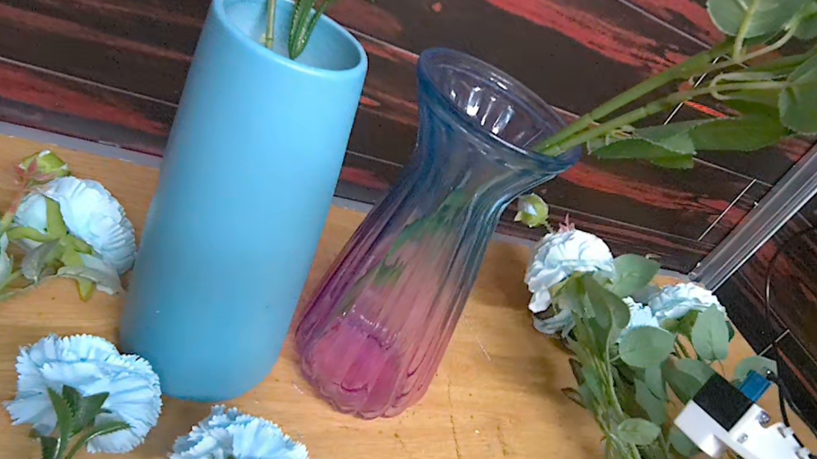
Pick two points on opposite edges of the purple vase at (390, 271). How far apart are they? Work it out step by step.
Actual size ~ 22.4 cm
Edges: (314, 388), (516, 82)
Apparent size = sqrt((516 - 314)**2 + (388 - 82)**2) = 367 px
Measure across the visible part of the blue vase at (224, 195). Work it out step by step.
Actual size ~ 8.2 cm
Edges: (159, 176), (323, 225)
Apparent size = sqrt((323 - 159)**2 + (225 - 176)**2) = 171 px
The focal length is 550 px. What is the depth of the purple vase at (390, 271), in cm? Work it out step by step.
Distance from the camera = focal length * actual size / apparent size = 550 * 22.4 / 367 = 33.6 cm
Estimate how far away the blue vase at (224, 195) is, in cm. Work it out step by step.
Distance from the camera = focal length * actual size / apparent size = 550 * 8.2 / 171 = 26.4 cm
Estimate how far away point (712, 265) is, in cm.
83.5
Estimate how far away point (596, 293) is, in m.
0.458
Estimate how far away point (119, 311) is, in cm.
35.6
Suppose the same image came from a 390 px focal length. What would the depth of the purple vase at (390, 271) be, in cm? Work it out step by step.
Distance from the camera = focal length * actual size / apparent size = 390 * 22.4 / 367 = 23.8 cm
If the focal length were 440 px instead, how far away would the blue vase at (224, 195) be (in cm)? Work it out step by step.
Distance from the camera = focal length * actual size / apparent size = 440 * 8.2 / 171 = 21.1 cm
